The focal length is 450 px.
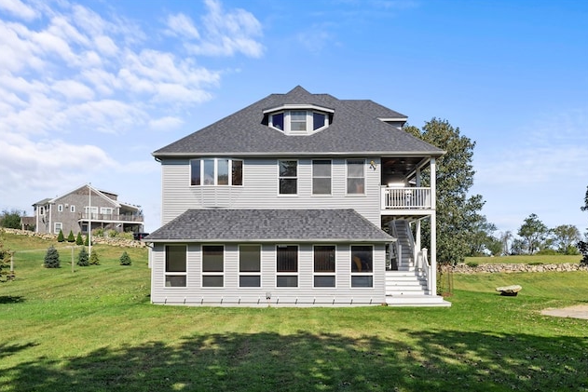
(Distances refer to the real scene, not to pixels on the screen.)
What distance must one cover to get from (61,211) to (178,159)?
51.2 meters

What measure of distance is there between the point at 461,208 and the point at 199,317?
883 inches

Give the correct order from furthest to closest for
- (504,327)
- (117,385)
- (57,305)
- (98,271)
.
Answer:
(98,271)
(57,305)
(504,327)
(117,385)

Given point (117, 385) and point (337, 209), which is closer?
point (117, 385)

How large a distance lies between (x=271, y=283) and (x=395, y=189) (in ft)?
23.7

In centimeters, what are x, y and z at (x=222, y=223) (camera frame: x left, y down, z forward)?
(322, 121, 2033)

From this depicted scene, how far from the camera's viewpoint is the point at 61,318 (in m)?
15.6

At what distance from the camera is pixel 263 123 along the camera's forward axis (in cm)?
2323

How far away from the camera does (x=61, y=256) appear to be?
40.4 m

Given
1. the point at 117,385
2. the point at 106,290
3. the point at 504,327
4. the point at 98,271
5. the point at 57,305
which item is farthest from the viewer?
the point at 98,271

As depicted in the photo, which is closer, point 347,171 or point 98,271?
point 347,171

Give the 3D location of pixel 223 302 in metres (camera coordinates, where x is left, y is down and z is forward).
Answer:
(3.06, 4.59, 19.61)

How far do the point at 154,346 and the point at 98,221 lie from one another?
5837cm

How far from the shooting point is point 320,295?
19477 millimetres

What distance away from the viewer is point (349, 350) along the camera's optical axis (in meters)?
10.7

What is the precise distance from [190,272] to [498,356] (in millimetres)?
13186

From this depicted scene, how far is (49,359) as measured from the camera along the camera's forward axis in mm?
9920

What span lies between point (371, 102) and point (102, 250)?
33.5 meters

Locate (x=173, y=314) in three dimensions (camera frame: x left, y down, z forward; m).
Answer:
(4.49, 4.43, 16.97)

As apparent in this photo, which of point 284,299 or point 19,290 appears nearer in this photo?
point 284,299

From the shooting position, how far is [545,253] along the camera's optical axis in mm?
62571

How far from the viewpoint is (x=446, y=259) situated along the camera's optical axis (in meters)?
31.6

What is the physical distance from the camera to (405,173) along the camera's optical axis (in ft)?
88.8
